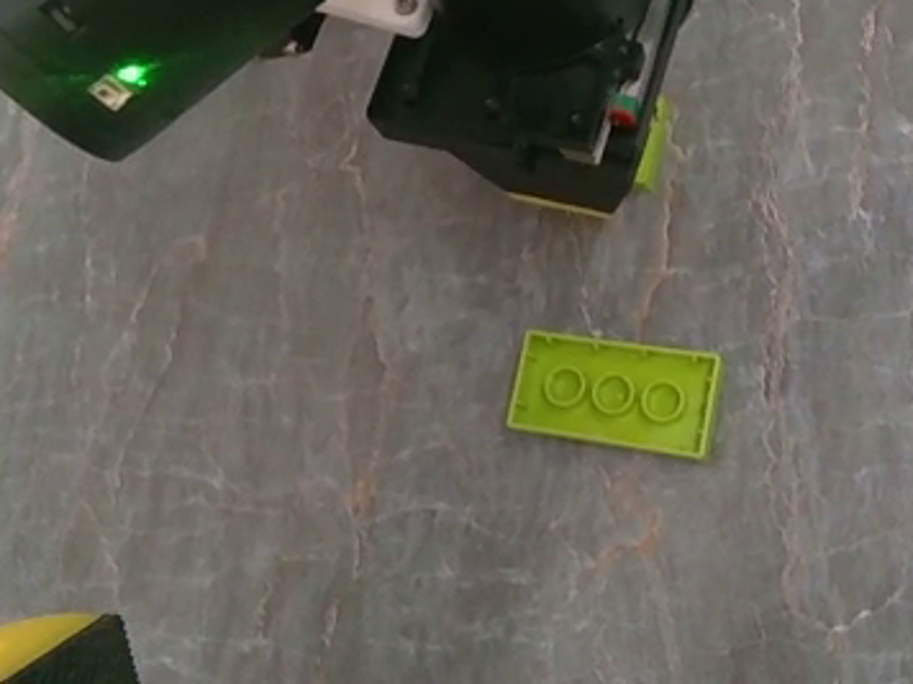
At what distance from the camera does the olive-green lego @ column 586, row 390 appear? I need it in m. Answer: 0.324 m.
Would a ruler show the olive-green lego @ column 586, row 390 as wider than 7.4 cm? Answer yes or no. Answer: No.
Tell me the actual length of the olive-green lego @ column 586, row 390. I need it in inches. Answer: 2.6 in.
